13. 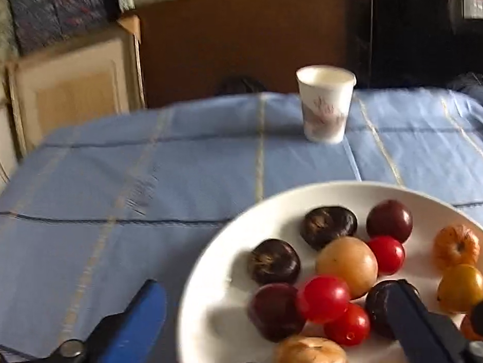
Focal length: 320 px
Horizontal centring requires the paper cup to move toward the left.
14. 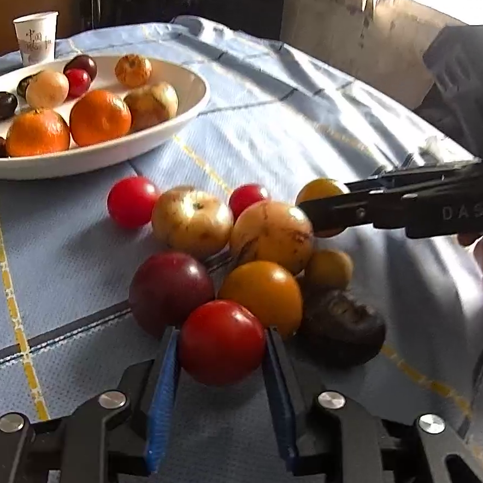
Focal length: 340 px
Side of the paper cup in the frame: left.
